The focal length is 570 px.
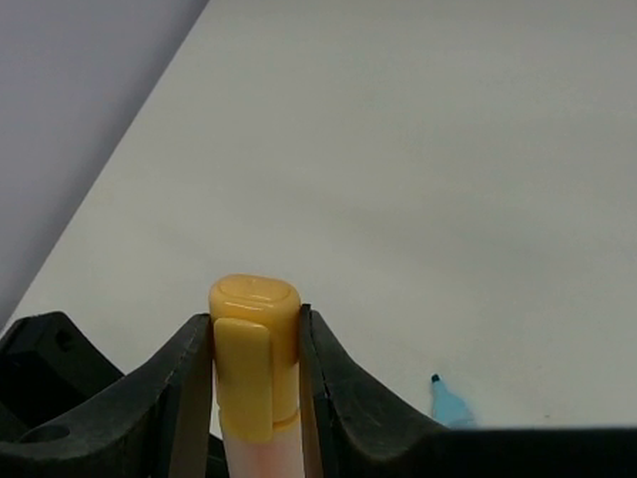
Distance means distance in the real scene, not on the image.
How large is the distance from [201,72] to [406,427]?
0.603m

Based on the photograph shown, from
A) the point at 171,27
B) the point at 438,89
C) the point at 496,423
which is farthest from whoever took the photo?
the point at 171,27

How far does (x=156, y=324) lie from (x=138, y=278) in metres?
0.059

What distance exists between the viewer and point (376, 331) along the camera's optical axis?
37.7cm

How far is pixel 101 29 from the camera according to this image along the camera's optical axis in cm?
61.5

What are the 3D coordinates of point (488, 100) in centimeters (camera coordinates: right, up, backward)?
(12.1, 9.9, -41.4)

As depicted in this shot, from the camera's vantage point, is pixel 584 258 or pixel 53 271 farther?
pixel 53 271

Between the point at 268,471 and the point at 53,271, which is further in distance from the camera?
the point at 53,271

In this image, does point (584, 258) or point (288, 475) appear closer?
point (288, 475)

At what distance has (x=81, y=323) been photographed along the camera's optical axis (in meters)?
0.537

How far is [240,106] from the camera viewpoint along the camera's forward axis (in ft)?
1.833

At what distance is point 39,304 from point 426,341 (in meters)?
0.437

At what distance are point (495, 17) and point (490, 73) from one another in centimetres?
5.4

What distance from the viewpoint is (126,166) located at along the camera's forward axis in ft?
2.025

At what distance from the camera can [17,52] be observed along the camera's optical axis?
55.9cm

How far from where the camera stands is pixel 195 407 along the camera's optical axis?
107 mm

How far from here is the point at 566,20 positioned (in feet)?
1.349

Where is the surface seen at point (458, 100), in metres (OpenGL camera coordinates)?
(0.103, 0.102, -0.427)

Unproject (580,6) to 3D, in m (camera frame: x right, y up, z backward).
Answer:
(0.183, 0.163, -0.411)

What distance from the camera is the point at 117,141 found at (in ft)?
2.194

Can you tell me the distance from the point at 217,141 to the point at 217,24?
0.594 ft

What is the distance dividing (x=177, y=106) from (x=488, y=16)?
0.334 m

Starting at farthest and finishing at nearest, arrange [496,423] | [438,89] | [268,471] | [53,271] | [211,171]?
1. [53,271]
2. [211,171]
3. [438,89]
4. [496,423]
5. [268,471]
